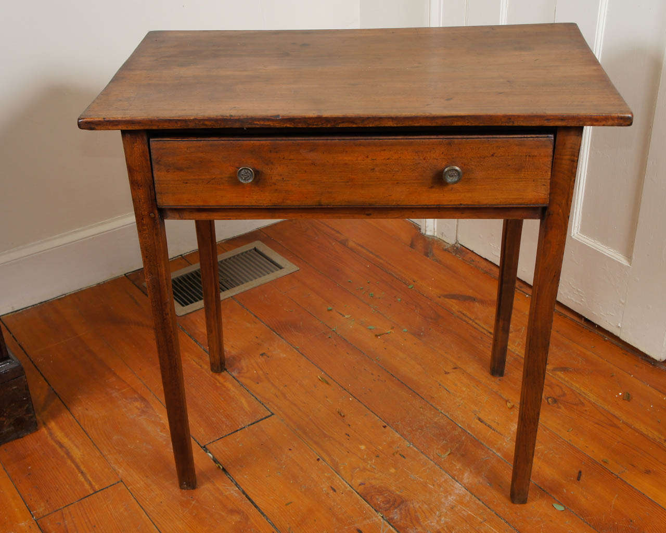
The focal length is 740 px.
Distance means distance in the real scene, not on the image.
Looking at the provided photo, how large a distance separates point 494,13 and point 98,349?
1.42 metres

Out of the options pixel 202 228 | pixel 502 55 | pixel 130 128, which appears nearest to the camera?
pixel 130 128

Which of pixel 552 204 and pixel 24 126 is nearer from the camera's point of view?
pixel 552 204

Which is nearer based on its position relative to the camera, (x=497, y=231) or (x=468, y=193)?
(x=468, y=193)

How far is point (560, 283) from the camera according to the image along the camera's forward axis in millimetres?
2150

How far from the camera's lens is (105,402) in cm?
181

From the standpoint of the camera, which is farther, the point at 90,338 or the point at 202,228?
the point at 90,338

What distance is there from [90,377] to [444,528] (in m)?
0.98

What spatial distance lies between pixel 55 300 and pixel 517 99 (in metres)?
1.58

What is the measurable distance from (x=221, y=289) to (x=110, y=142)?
1.77 feet

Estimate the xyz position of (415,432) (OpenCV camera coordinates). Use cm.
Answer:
(19, 37, 168)

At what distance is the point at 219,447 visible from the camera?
1663mm

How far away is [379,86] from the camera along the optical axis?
1225mm

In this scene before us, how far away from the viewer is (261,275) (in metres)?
2.29

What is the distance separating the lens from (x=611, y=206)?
1.91 metres

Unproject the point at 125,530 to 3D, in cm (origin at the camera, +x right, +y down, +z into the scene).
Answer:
(-41, 52, 147)

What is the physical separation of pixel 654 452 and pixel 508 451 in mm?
320

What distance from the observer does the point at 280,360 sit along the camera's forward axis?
1.92 meters

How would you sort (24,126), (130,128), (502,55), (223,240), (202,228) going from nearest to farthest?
(130,128) < (502,55) < (202,228) < (24,126) < (223,240)

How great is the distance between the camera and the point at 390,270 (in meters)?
2.28

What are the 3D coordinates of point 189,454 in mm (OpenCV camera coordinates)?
(-291, 381, 1502)

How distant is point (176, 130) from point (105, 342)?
1017 mm

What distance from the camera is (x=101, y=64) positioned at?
6.84 feet
